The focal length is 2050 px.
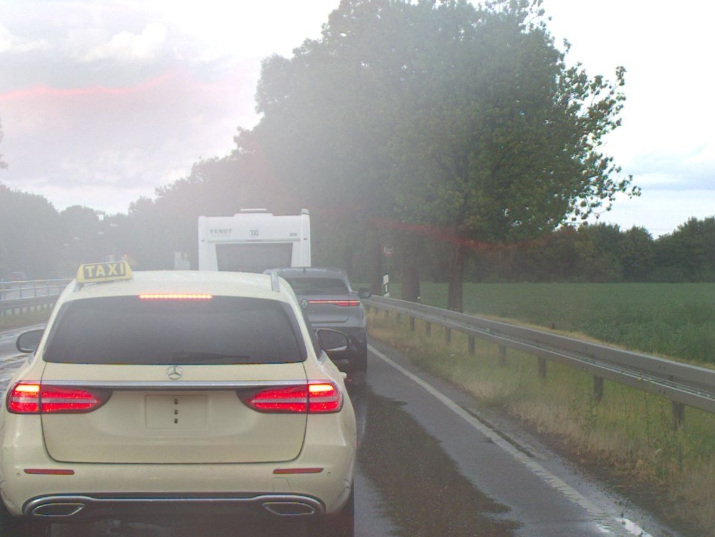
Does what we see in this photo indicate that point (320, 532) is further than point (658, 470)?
No

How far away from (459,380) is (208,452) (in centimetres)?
1704

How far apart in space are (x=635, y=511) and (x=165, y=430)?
3871mm

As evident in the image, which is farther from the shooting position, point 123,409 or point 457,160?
point 457,160

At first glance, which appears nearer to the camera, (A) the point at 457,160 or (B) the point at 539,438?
(B) the point at 539,438

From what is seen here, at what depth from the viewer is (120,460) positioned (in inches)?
378

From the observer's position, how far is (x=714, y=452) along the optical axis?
14.8m

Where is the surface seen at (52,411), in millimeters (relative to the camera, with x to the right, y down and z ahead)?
(-1442, 667, 9633)

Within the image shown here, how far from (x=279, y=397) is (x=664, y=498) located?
4.19 metres

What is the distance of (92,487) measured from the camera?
9.55 m

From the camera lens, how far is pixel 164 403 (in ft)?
31.8

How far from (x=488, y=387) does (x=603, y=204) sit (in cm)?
4040

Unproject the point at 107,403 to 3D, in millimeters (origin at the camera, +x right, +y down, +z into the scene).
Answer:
(-1178, 630, 9618)

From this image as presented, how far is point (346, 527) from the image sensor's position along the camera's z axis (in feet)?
33.4

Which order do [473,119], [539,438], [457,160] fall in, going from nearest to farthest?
[539,438]
[473,119]
[457,160]

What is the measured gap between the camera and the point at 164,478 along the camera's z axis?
9.56 meters

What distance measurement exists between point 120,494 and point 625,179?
192ft

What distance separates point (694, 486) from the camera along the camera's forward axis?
43.1 ft

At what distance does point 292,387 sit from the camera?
9.69 m

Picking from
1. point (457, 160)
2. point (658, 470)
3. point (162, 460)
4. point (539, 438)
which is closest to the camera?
point (162, 460)

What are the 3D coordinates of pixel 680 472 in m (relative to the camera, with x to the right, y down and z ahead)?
(2.17, 1.36, 13.76)

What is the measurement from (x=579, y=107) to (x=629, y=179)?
9.34ft

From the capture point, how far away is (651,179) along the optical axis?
220 ft
